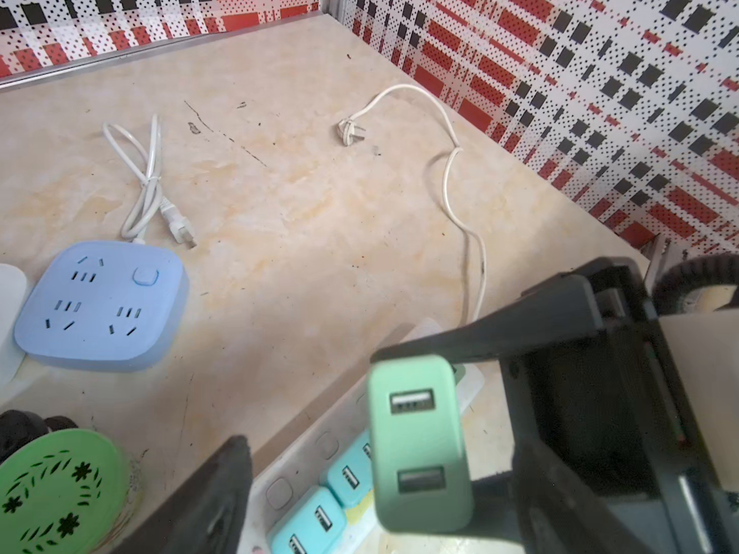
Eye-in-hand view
Relative to the blue socket hub located at [102, 307], how far left/right, up/down and forward/back is the white power strip located at [287, 480], using the camera's directions? (Unit: cm) -> right by 15.2, down by 11.0, back by 2.7
Find the green plug located at [419, 444] in the image. Is the green round disc located at [51, 496] to the right or left of it? -> left
Imagine the robot picked up the green round disc located at [51, 496] and placed it at the green plug located at [419, 444]. Would it have moved the object closer to the camera or farther from the camera? -> closer
